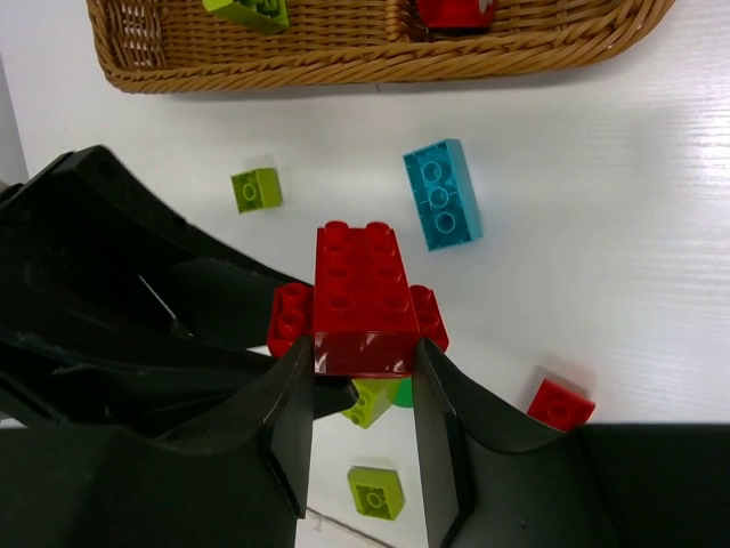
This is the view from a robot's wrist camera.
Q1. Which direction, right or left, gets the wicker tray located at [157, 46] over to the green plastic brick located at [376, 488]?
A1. Right

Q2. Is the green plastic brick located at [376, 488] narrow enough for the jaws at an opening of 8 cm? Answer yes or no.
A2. Yes

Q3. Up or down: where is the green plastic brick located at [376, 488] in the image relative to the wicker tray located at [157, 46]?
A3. Down

